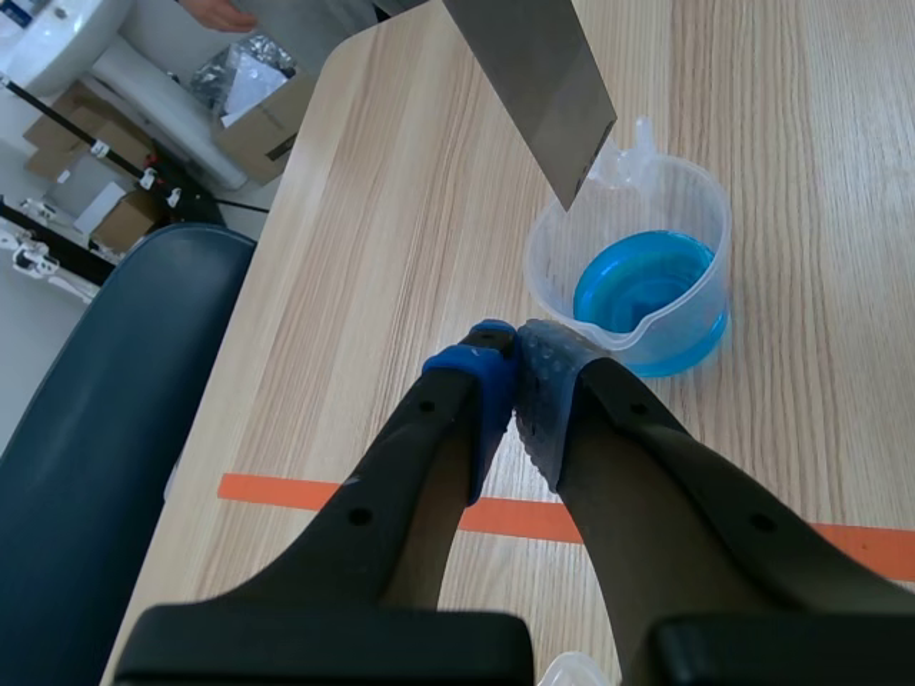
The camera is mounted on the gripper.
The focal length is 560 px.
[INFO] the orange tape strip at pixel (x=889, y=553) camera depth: 23 cm.
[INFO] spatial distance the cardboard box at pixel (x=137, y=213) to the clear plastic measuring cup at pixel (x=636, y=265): 209 cm.
